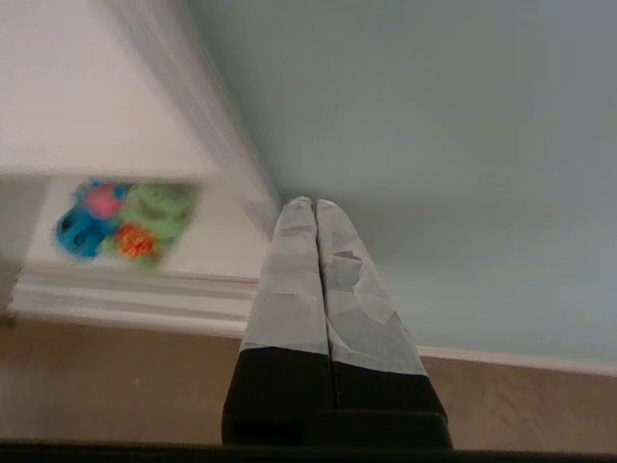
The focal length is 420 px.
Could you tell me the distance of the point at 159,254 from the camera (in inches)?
31.75

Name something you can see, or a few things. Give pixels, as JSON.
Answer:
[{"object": "door", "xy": [438, 128]}]

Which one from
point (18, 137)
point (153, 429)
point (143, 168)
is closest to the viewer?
point (143, 168)

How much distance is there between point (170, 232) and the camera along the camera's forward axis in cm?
80.8

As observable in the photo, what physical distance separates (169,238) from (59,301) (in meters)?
0.303

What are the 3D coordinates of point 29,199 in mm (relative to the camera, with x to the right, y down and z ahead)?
(-620, -71, 859)

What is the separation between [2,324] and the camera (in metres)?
0.918

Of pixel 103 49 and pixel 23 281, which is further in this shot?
pixel 23 281

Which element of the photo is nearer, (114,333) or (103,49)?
(103,49)

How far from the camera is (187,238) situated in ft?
2.856

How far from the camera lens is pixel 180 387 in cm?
84.6

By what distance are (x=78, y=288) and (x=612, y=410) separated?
1081 millimetres

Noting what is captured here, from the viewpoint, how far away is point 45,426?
0.832 m

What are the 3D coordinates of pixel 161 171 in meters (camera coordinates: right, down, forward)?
(-0.131, -0.053, 0.356)

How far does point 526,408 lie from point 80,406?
0.901m

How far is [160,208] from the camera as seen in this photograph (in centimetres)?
79.8

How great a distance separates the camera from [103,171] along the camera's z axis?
35.9 centimetres

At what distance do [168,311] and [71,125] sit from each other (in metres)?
0.527
